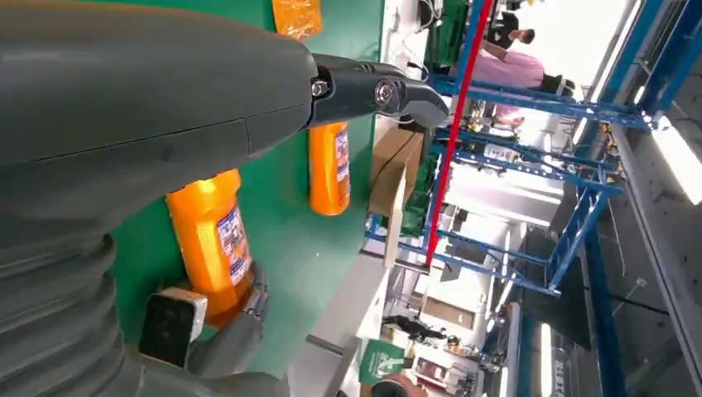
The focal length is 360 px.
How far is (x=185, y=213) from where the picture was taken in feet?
1.202

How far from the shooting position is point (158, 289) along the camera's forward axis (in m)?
0.410

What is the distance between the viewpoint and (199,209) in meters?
0.365

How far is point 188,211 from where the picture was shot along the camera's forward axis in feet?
1.197
